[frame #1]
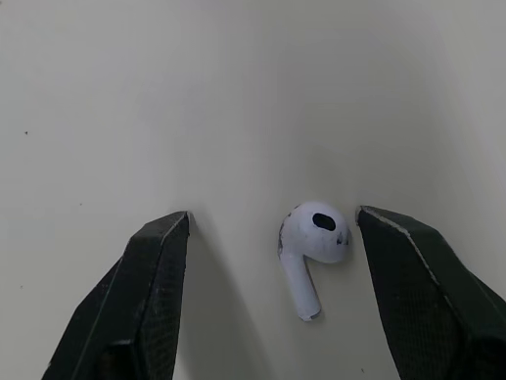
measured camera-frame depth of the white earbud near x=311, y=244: 0.098 metres
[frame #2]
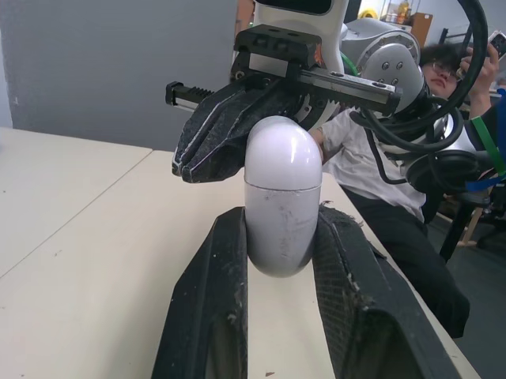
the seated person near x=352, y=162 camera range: 1.006 metres
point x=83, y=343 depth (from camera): 0.196 metres
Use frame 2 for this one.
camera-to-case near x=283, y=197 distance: 0.078 metres
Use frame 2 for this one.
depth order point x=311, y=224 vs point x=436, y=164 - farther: Point x=436, y=164
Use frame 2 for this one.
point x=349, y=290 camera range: 0.062 metres
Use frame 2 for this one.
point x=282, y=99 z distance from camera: 0.137 metres
